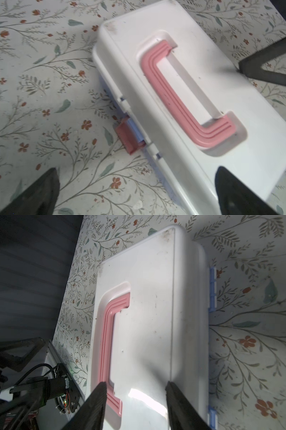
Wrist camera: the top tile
* **the pink latch seen at (128, 138) left/right of gripper:** left
* **the pink latch seen at (128, 138) forward distance from tips along the approach axis:** 12.2 centimeters
